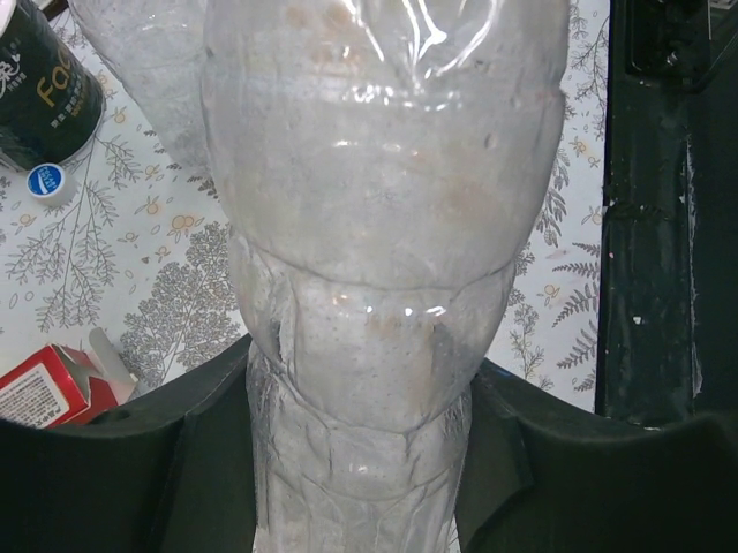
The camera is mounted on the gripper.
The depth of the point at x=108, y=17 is 21.0 centimeters.
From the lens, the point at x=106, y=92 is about 37.4 centimeters away.
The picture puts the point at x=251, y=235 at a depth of 7.8 centimeters.
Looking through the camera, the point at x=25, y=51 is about 28.3 centimeters away.
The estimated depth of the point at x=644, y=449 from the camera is 4.3 centimeters.
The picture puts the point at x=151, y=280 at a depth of 33.2 centimeters.
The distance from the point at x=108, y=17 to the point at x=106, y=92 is 19.1 centimeters.
